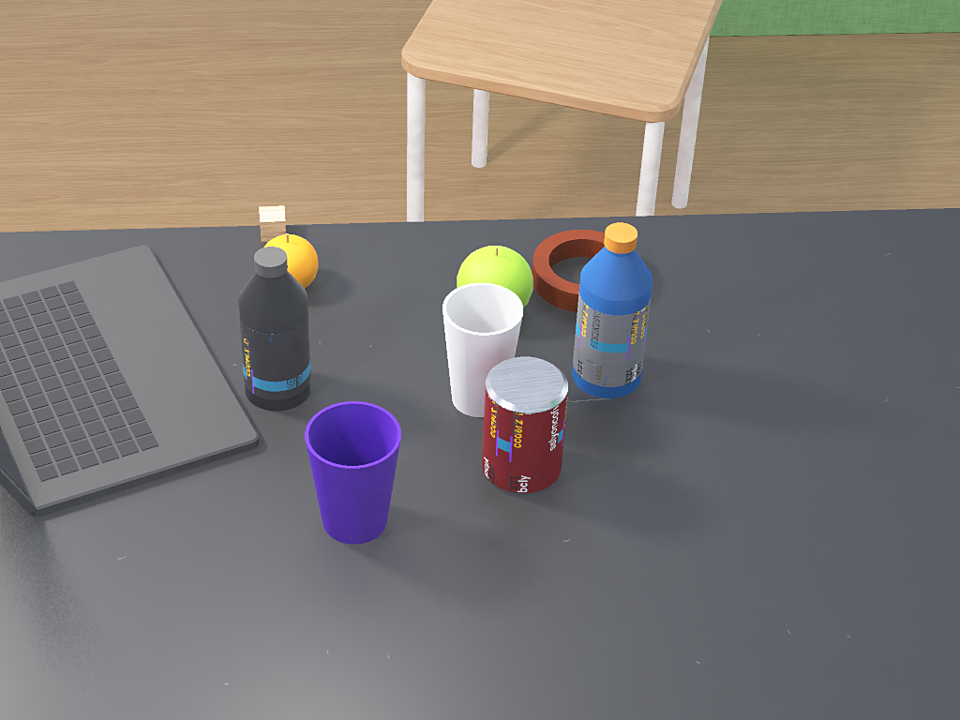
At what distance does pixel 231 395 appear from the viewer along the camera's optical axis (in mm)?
1747

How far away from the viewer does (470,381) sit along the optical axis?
1.717 m

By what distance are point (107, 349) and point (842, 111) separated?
2123 millimetres

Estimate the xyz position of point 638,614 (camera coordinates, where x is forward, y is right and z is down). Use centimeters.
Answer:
(157.5, 13.7, 21.9)

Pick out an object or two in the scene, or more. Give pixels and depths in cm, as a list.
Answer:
- cup (353, 487): 156.5 cm
- bottle (275, 335): 168.6 cm

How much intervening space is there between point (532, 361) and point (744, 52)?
220.4cm

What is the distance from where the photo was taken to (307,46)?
12.053 ft

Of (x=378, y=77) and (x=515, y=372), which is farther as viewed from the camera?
(x=378, y=77)

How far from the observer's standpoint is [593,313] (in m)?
1.715

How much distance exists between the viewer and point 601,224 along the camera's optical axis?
6.511ft

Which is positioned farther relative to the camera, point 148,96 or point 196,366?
point 148,96

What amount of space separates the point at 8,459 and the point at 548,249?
598 millimetres

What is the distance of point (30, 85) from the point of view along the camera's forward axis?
3538 millimetres

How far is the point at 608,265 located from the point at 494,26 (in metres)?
1.274

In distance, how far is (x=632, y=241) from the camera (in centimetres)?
167.7

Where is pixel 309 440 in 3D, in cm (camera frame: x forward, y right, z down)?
(158.0, -14.7, 6.9)

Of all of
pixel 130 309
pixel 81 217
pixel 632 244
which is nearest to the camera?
pixel 632 244

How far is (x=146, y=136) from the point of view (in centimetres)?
342.5
